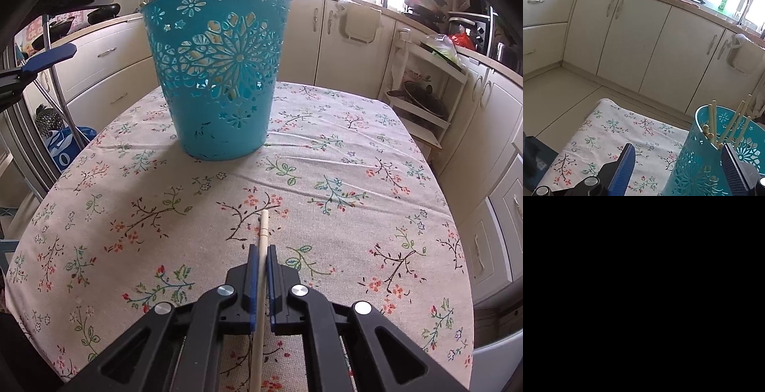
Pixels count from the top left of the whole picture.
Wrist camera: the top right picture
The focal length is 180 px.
At what distance from the camera does the basket near (701, 191) appear?

approximately 16.9 centimeters

depth of point (668, 121)

approximately 125.3 centimeters

Determine whether point (609, 90) is positioned farther from the camera than point (698, 47). True or false?

true

From the basket near (701, 191), how far is point (763, 115)?

approximately 101.6 centimeters

Point (763, 115) — depth?

approximately 92.2 centimeters

Depth to point (614, 148), please.

approximately 32.3 centimeters

Quick one: depth of point (764, 166)?

approximately 18.8 centimeters

